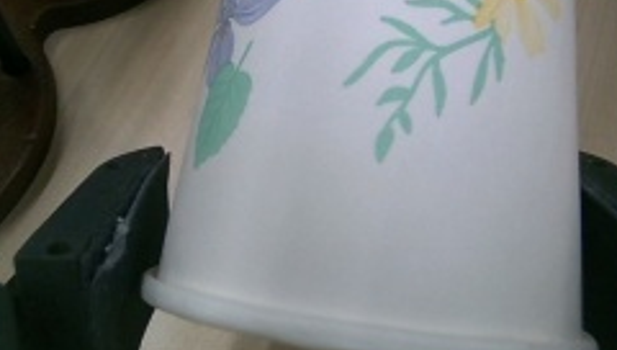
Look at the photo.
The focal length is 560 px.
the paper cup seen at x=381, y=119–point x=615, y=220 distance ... 0.038 metres.
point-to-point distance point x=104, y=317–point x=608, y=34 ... 0.213 metres.
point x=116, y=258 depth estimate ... 0.068 metres.
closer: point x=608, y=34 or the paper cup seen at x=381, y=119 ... The paper cup seen at x=381, y=119.
